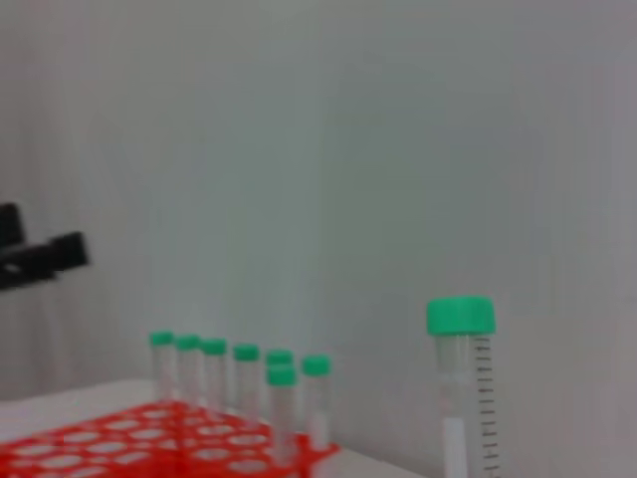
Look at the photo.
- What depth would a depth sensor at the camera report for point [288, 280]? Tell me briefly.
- Estimated at 66.0 cm.
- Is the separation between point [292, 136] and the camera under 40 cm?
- No.
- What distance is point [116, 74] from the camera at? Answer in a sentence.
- That's 82.4 cm.
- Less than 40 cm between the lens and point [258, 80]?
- No.
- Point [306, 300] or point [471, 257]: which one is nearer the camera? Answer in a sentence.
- Pretty sure it's point [471, 257].
